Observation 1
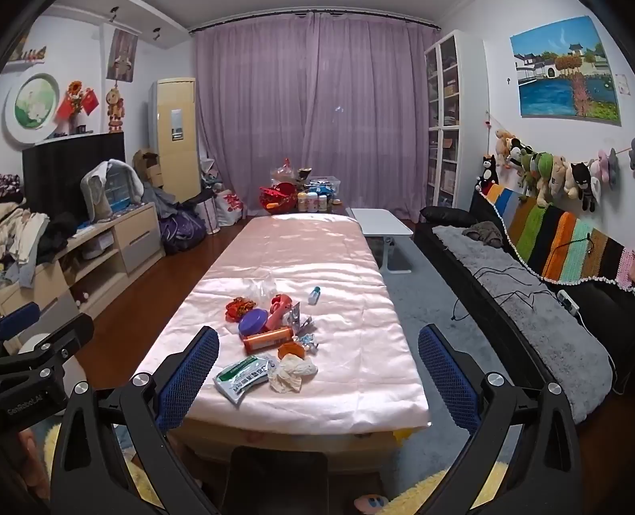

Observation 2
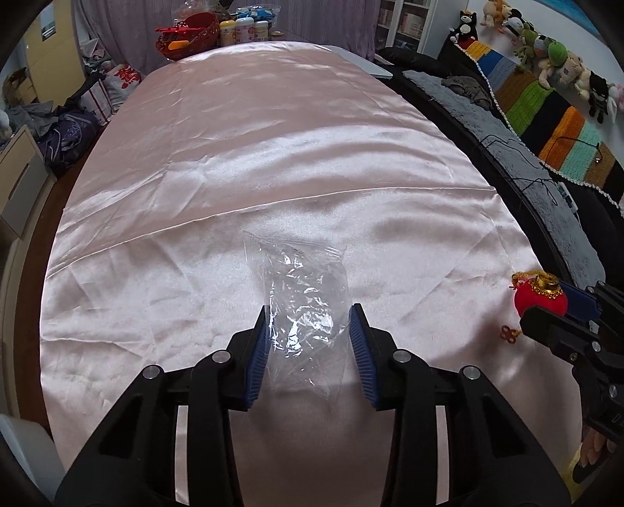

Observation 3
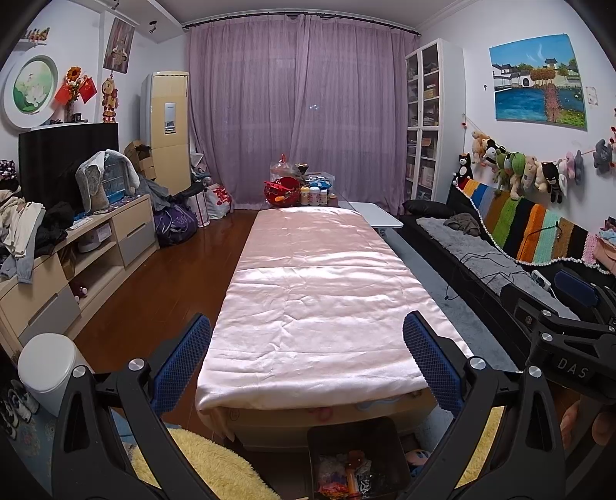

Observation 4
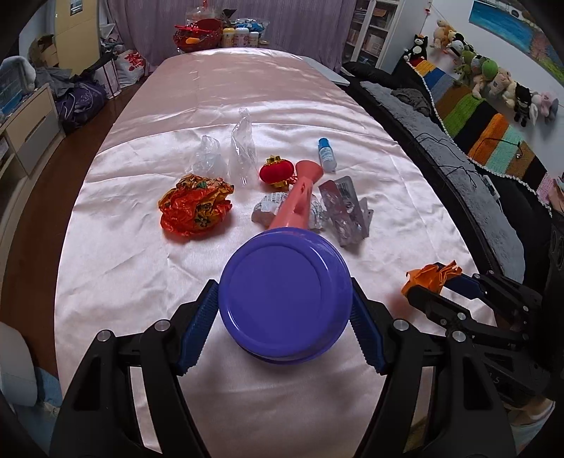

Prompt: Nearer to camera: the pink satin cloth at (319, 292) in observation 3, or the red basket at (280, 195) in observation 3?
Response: the pink satin cloth

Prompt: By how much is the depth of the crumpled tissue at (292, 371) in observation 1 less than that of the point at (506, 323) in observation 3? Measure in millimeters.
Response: 385 mm

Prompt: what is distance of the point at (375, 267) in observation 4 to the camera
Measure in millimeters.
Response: 201 mm

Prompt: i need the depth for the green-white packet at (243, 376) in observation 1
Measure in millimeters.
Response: 362 mm

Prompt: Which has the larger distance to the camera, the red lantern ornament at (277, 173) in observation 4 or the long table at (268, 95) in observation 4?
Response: the long table

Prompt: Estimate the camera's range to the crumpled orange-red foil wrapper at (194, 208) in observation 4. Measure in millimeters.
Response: 170 mm

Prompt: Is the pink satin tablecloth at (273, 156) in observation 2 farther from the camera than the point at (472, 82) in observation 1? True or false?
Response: false

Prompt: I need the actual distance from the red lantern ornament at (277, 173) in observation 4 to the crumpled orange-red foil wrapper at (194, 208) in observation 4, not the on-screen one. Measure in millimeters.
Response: 93 mm

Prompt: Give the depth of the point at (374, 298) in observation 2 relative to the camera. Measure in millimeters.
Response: 153 mm

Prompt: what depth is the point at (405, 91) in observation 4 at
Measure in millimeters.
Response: 1143 mm

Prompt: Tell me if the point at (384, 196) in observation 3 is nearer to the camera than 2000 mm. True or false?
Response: false

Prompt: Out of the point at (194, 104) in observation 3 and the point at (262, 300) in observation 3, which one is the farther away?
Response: the point at (194, 104) in observation 3

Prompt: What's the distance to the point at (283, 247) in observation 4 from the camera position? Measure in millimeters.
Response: 107 mm

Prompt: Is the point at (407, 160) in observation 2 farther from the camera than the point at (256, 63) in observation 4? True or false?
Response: false

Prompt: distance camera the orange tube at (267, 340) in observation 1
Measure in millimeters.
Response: 437 mm

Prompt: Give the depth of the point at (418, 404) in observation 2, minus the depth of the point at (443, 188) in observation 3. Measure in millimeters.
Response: -1899 mm

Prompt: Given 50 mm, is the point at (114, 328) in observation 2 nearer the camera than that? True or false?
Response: false

